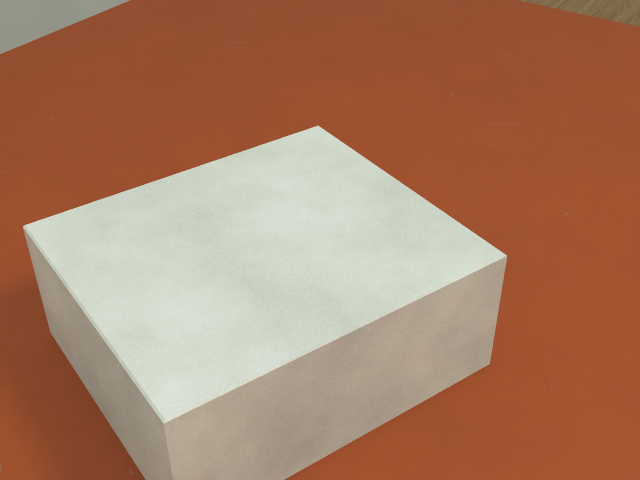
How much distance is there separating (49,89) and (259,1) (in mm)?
194

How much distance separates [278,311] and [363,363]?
3.3cm

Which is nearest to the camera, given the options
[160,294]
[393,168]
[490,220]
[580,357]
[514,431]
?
[160,294]

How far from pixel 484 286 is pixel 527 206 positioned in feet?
0.434

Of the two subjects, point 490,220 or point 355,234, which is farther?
point 490,220

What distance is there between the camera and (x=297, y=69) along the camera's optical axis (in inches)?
21.50

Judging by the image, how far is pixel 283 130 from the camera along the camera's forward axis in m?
0.480

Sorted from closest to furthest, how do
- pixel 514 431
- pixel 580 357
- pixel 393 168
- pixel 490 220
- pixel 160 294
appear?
1. pixel 160 294
2. pixel 514 431
3. pixel 580 357
4. pixel 490 220
5. pixel 393 168

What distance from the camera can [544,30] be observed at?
0.597m

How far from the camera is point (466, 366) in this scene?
318 mm

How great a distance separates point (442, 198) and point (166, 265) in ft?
0.583

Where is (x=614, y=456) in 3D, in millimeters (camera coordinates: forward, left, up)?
(292, -102, -75)

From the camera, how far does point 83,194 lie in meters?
0.427

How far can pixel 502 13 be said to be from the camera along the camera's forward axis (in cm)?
62.3

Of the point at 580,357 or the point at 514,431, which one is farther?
the point at 580,357

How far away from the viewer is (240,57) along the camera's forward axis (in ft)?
1.843

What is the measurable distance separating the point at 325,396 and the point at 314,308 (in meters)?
0.029

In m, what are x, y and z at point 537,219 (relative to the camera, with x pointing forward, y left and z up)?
(0.408, -0.106, 0.010)

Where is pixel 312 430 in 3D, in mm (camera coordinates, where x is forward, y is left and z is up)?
(279, 2, -63)

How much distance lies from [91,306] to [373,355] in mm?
94

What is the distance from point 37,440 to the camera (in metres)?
0.298

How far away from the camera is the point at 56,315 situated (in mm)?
317
